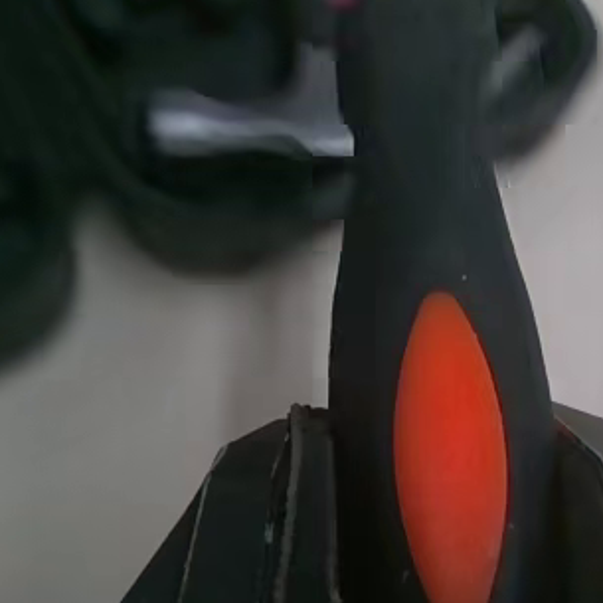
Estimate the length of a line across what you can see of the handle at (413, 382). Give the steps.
True size ≈ 2.2 cm
Edge pixels: (331, 387), (544, 376)
Apparent size = √((544 − 331)² + (387 − 376)²) = 213 px
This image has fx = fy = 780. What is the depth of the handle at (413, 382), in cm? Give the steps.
Distance from the camera = focal length × true size / apparent size = 780 × 2.2 / 213 = 8.1 cm
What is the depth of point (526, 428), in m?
0.078
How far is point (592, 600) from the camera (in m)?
0.071
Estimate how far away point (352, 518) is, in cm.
7.8
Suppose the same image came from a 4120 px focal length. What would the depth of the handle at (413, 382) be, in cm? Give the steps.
Distance from the camera = focal length × true size / apparent size = 4120 × 2.2 / 213 = 42.6 cm
